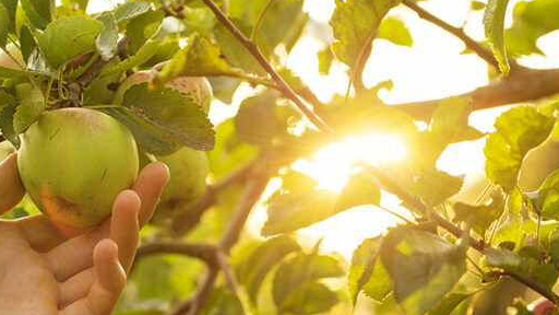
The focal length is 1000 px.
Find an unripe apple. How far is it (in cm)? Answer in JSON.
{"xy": [76, 165], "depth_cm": 50.7}
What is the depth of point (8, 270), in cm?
60.6
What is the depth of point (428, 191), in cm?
46.4
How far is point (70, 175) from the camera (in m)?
0.512
